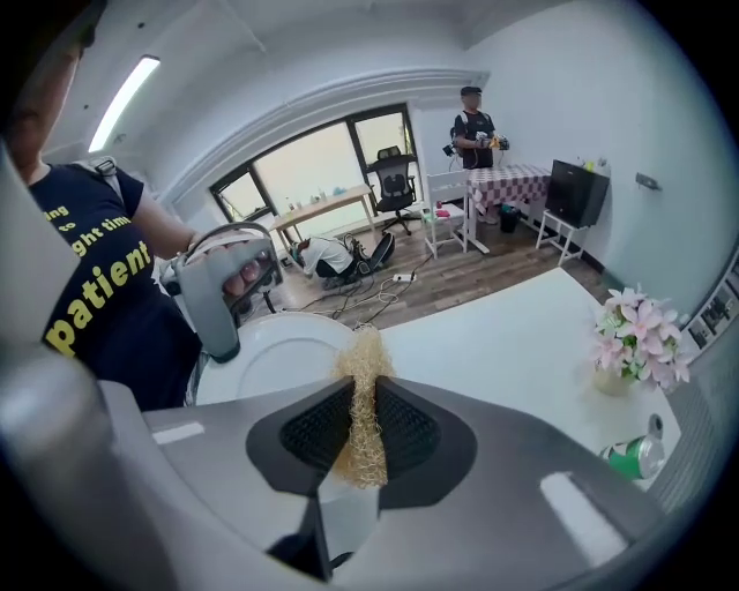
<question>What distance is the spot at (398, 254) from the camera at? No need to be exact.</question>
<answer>210 cm</answer>
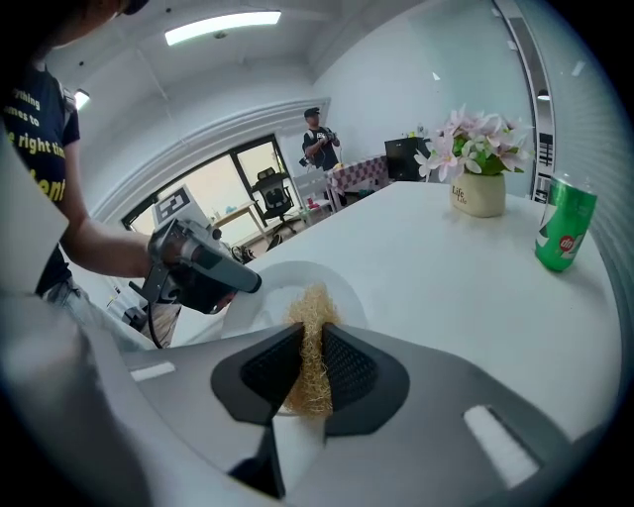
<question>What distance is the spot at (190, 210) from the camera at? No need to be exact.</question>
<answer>16 cm</answer>
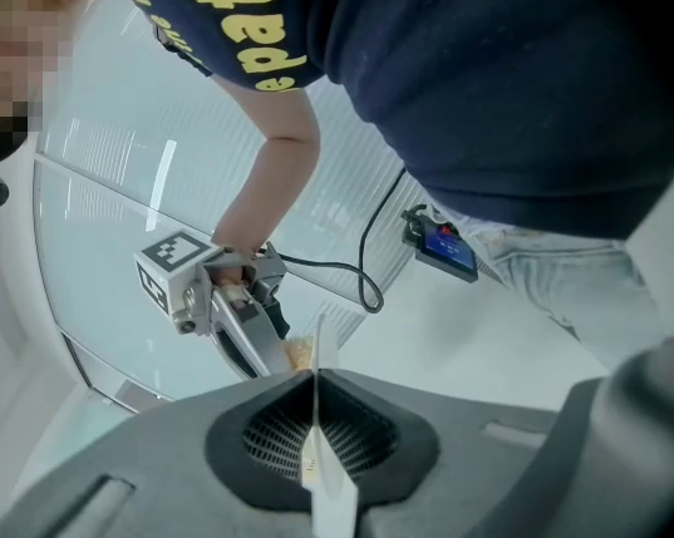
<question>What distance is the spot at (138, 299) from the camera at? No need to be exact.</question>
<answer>49 cm</answer>
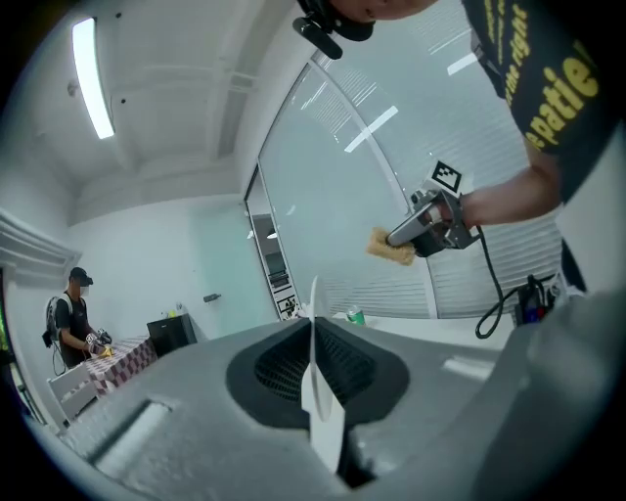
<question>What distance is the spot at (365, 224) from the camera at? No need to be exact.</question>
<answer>67 cm</answer>
